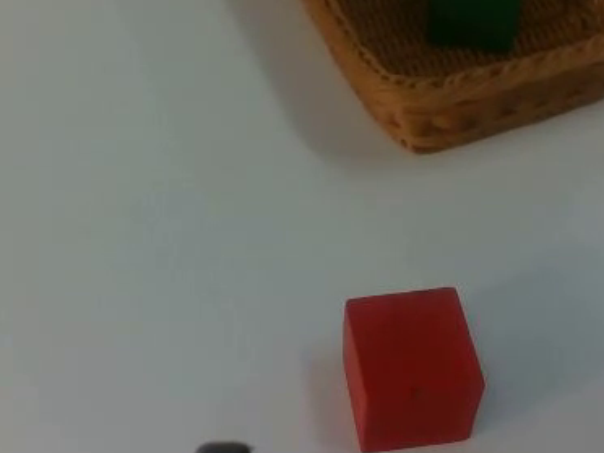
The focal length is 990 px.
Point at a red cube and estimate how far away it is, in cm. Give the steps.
Pixel: (411, 369)
Endpoints: (404, 293), (423, 446)
Size in the image = √((423 − 404)² + (446 − 293)²) = 154 px
Real size ≈ 6.7 cm
Distance from the camera = focal length × real size / size in the image = 990 × 6.7 / 154 = 43.1 cm
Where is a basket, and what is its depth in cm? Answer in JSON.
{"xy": [517, 96], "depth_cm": 51.7}
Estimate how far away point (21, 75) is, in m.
0.598
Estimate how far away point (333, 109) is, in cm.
57.4
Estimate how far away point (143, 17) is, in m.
0.630
